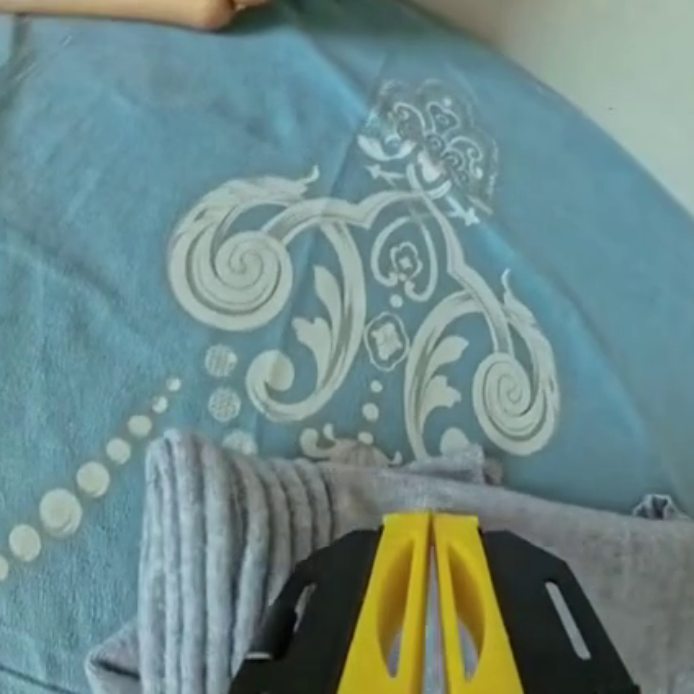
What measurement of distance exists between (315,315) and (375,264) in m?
0.061

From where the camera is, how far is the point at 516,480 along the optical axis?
0.298 m

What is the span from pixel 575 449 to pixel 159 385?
0.974 ft

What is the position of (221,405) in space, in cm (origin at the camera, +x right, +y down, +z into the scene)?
(-7.1, 2.9, 26.0)

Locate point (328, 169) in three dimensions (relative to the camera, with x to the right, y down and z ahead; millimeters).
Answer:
(-17, -133, 347)

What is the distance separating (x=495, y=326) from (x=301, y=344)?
146mm

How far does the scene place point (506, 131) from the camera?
0.437 metres

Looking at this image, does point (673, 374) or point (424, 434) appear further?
point (673, 374)

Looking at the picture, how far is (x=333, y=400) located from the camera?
281 mm

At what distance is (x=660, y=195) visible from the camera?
52.1cm

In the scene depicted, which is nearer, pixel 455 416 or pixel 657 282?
pixel 455 416

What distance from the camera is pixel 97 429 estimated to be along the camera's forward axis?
235mm

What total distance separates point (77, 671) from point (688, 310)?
2.107 ft

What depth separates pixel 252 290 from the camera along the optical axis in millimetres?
293

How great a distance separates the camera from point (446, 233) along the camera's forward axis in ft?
1.177

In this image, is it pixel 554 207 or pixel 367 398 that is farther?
pixel 554 207

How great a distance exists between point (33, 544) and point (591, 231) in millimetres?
507

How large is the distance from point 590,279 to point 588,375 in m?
0.101

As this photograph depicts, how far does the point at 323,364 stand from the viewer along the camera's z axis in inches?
11.33

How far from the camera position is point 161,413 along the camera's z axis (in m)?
0.249

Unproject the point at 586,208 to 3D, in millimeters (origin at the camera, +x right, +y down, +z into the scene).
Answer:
(229, -157, 437)
